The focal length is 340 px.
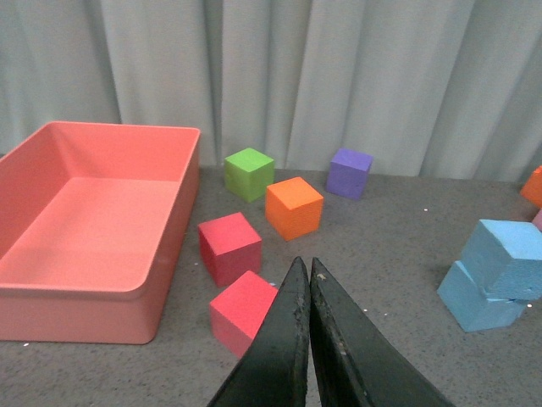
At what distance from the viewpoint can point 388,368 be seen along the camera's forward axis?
2.40 inches

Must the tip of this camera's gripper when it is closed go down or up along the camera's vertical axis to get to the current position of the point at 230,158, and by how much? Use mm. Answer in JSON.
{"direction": "up", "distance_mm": 101}

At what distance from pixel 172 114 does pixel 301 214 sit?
1.012ft

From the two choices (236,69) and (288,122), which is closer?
(236,69)

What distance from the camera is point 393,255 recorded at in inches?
19.20

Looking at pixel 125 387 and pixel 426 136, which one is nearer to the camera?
pixel 125 387

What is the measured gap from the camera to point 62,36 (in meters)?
0.524

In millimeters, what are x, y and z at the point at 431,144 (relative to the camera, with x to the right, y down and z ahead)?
(314, -124, 656)

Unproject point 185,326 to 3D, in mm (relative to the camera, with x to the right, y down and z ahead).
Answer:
(-95, 130, 373)

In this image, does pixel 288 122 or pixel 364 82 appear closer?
pixel 364 82

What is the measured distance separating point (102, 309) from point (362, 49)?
523 mm

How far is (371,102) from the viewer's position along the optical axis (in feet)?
1.948

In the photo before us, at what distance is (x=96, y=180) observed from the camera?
0.593 meters

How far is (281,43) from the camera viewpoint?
0.545 meters

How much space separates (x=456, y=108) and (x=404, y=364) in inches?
25.97

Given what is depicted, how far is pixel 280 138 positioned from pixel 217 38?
7.97 inches

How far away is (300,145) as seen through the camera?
24.90 inches

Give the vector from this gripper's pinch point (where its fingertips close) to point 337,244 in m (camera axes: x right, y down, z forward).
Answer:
(0.089, 0.035, 0.398)

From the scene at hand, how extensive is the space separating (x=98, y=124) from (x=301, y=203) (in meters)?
0.349

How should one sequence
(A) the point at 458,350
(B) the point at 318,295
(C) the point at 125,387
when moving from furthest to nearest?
1. (A) the point at 458,350
2. (C) the point at 125,387
3. (B) the point at 318,295

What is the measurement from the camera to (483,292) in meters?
0.359

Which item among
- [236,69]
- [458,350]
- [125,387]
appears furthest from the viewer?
[236,69]

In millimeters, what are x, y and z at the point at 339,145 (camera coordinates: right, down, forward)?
(130, -119, 638)

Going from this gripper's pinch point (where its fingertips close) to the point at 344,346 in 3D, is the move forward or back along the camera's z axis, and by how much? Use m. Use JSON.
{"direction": "back", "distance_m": 0.036}

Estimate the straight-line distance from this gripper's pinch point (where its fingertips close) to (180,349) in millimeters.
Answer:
298

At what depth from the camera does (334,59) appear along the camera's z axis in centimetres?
53.3

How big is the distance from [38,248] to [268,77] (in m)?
0.433
